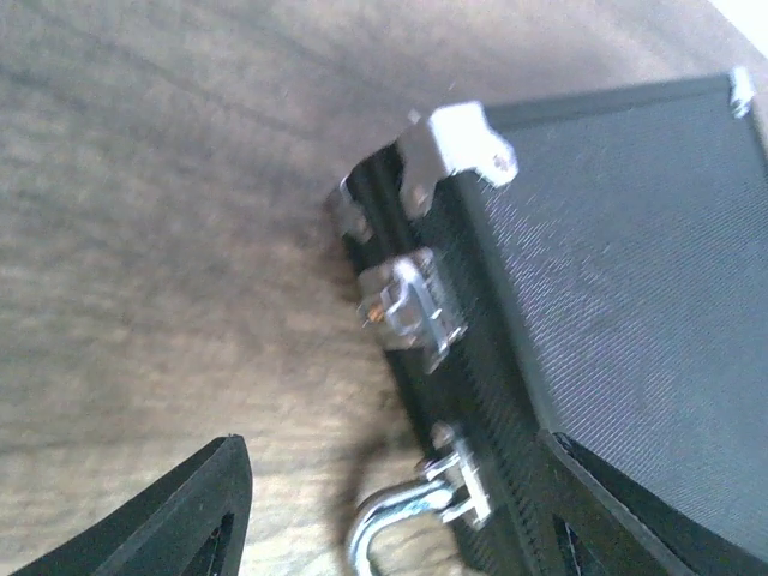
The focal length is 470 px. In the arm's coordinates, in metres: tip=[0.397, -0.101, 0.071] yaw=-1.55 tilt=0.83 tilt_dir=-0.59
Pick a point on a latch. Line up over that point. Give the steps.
Latch: pixel (406, 309)
Spot straight below the gripper: (288, 440)
Gap right in the image ≈ 0.020 m
Gap up in the image ≈ 0.038 m
Image right, in the arm's axes = (cos(yaw), sin(yaw)) = (cos(-1.55), sin(-1.55)) = (0.021, -1.000)
Image up, in the arm's axes = (-sin(yaw), cos(yaw)) = (1.000, 0.021)
Move = gap right × image right + gap up × image up = 0.020 × (0.021, -1.000) + 0.038 × (1.000, 0.021) = (0.038, -0.019) m
Goal = tip + move = (0.397, -0.101) + (0.038, -0.019) = (0.435, -0.120) m
Length of the move = √(0.038² + (-0.019)²) = 0.042 m
Already lined up (within 0.02 m)? 0.042 ≥ 0.02, so no
